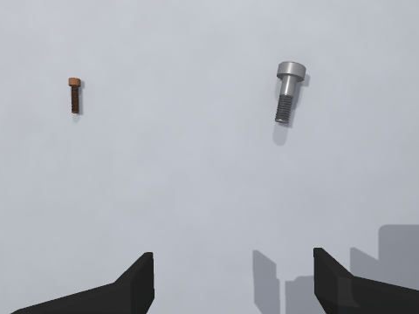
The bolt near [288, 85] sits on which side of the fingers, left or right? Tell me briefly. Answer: The lateral correction needed for the bolt near [288, 85] is to the right.
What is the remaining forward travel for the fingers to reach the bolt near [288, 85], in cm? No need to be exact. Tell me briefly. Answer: Looking down the gripper's axis, the fingertips are behind the bolt near [288, 85] by 11 centimetres.
